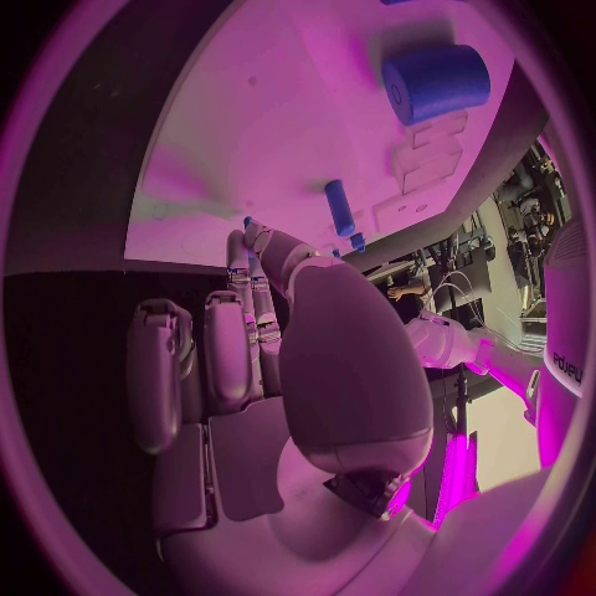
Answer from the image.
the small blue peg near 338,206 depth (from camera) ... 124 millimeters.
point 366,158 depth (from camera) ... 119 millimeters.
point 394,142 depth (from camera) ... 102 millimeters.
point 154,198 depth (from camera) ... 93 millimeters.
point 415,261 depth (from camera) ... 1357 millimeters.
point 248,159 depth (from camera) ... 100 millimeters.
